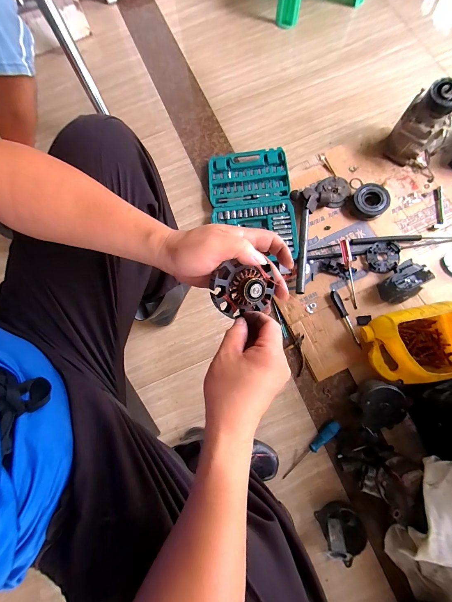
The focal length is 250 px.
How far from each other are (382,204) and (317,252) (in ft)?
0.774

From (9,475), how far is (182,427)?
467 millimetres

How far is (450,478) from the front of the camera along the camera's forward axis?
17.40 inches

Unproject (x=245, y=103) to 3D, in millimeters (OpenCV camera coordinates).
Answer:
(73, -721, 955)

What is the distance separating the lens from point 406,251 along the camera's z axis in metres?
0.741

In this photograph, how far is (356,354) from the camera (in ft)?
2.225

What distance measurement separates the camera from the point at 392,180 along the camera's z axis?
82.7cm

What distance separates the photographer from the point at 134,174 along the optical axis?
360 millimetres

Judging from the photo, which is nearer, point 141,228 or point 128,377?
point 141,228

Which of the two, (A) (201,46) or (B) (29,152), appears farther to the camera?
(A) (201,46)

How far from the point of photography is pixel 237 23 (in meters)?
1.085

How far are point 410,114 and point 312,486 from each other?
3.515ft

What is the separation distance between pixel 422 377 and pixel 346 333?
0.194 m

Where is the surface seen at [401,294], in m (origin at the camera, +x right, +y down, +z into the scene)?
(0.464, -0.014, 0.662)

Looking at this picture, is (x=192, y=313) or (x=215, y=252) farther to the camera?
(x=192, y=313)

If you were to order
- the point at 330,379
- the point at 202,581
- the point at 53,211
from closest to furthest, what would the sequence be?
the point at 202,581 < the point at 53,211 < the point at 330,379

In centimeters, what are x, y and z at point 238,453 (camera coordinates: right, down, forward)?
(1.1, 13.4, 21.6)

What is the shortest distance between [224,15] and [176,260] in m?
1.417

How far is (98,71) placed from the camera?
1046 millimetres

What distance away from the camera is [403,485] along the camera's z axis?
1.622ft

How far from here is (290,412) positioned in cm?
66.5

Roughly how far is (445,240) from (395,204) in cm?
17.9

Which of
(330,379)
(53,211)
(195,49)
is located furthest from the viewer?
(195,49)
